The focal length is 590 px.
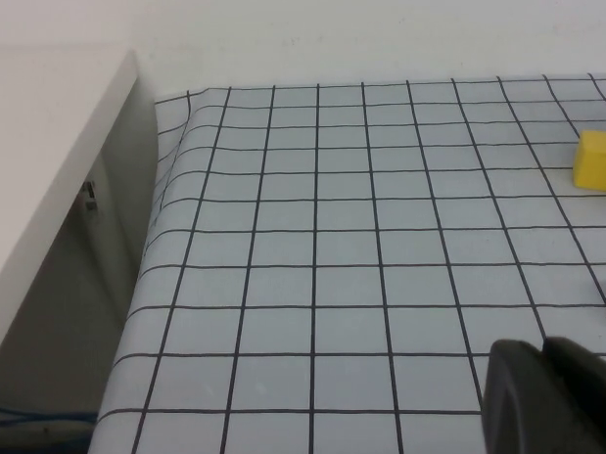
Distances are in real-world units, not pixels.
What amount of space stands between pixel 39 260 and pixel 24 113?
0.195 m

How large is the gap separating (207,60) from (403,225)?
354 millimetres

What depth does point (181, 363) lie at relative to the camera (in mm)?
397

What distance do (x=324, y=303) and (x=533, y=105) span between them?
15.00 inches

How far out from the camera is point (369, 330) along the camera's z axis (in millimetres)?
413

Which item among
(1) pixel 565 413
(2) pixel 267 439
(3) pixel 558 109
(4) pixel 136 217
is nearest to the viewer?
(1) pixel 565 413

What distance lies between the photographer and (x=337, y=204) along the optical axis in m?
0.532

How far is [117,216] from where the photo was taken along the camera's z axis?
82.4 cm

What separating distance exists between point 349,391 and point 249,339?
81 mm

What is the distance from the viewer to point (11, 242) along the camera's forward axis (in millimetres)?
415

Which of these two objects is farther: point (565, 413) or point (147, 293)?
point (147, 293)

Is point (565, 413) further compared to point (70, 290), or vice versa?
point (70, 290)

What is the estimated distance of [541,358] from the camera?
10.4 cm

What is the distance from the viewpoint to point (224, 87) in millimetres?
735

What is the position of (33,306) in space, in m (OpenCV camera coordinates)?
(-0.439, 0.130, 0.983)

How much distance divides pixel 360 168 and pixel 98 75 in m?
0.299

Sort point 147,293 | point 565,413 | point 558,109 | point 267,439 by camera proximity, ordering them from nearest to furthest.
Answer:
point 565,413 → point 267,439 → point 147,293 → point 558,109

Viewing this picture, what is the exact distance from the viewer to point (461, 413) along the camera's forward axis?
359 mm

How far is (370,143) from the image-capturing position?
24.13 inches

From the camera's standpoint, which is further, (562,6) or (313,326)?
(562,6)

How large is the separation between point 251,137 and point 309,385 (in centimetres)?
32.5

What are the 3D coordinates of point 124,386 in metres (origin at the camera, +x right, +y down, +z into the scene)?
(-0.114, 0.103, 0.384)

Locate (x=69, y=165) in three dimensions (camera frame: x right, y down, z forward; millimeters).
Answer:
(-197, -52, 508)
